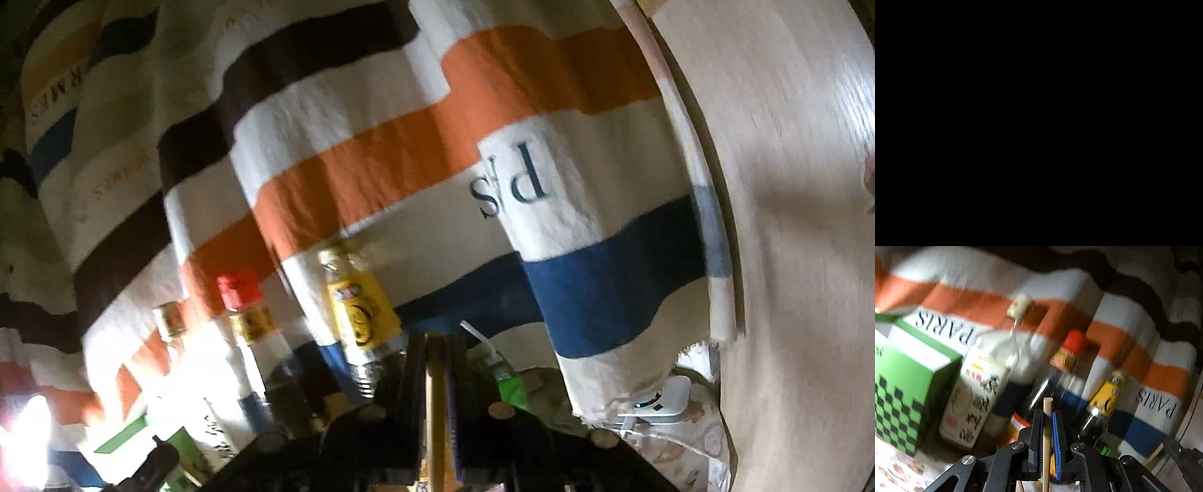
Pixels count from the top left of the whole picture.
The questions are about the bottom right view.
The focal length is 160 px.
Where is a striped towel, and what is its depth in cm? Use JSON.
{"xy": [1073, 285], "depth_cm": 22.8}
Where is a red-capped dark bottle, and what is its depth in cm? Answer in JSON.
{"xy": [1062, 365], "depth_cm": 23.2}
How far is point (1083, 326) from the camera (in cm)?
28.0
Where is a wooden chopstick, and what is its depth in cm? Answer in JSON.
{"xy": [1046, 460], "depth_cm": 12.2}
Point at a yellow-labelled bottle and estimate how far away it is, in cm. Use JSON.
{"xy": [1106, 400], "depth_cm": 25.8}
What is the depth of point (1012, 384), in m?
0.240
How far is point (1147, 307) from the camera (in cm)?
25.6
